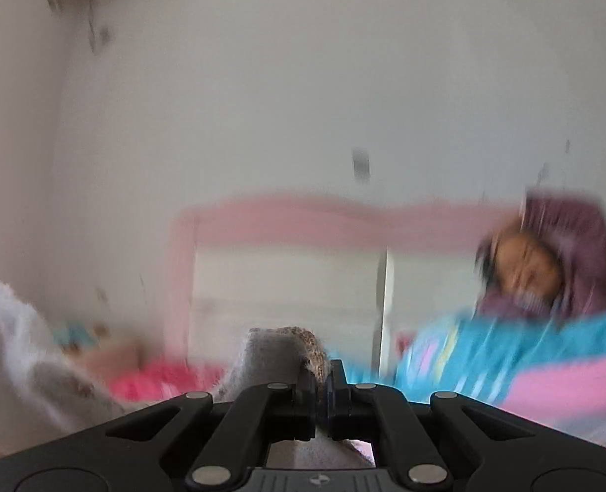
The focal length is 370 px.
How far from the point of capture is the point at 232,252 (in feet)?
3.845

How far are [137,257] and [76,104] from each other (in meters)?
0.889

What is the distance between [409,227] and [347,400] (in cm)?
101.2

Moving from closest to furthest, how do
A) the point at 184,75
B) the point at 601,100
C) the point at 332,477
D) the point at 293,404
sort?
1. the point at 332,477
2. the point at 293,404
3. the point at 601,100
4. the point at 184,75

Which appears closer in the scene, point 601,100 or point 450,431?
point 450,431

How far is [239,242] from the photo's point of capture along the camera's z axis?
117.3 cm

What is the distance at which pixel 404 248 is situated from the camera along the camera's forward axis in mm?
1042

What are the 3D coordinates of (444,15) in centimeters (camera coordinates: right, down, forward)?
(49.1, -84.3, 108.0)

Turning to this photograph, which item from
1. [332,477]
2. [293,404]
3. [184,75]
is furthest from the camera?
[184,75]

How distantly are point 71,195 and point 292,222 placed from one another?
3.570 ft

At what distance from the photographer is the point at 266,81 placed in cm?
124.3

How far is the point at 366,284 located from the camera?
1.052 m

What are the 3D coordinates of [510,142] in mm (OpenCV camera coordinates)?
(654, -347, 1026)

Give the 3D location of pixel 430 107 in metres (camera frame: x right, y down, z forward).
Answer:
(0.404, -0.456, 1.098)

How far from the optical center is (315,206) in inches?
45.21

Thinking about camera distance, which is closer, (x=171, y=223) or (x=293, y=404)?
(x=293, y=404)

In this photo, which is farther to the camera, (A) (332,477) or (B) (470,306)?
(B) (470,306)

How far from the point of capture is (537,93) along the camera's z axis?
0.998 metres

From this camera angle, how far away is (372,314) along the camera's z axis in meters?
1.039

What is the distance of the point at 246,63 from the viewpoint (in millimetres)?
1266

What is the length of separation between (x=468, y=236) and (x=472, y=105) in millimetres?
442

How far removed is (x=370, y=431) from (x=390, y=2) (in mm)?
1446

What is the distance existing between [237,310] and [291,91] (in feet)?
2.487
